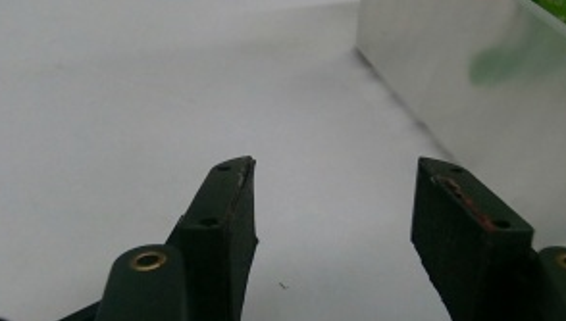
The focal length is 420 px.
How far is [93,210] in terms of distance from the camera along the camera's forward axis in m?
0.185

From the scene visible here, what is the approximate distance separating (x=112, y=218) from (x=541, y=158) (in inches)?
7.11

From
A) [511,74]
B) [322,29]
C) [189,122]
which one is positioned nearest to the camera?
[511,74]

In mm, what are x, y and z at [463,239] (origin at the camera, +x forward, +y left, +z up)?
(80, -35, -15)

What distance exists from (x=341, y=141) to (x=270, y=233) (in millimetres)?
70

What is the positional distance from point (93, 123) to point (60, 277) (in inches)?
3.34

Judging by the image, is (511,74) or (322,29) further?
(322,29)

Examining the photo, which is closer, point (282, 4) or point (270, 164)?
point (270, 164)

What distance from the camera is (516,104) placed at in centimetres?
16.8

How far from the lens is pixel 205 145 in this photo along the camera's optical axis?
21.6 cm

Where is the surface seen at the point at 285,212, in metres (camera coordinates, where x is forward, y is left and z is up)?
(0.193, -0.001, -0.024)

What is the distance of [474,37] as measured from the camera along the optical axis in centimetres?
18.0

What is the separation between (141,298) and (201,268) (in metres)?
0.015

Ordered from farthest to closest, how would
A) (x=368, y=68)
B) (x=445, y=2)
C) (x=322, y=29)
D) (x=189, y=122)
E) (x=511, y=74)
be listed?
(x=322, y=29) > (x=368, y=68) > (x=189, y=122) > (x=445, y=2) > (x=511, y=74)

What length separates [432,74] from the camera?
0.699ft

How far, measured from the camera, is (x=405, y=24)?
8.73 inches

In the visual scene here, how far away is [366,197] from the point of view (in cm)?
20.2

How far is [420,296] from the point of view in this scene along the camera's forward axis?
0.562ft

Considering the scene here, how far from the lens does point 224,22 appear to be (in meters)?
0.290

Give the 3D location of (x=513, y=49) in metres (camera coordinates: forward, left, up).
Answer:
(0.163, -0.092, 0.044)

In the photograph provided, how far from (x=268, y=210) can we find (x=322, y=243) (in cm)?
2.9

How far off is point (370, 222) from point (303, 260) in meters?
0.038
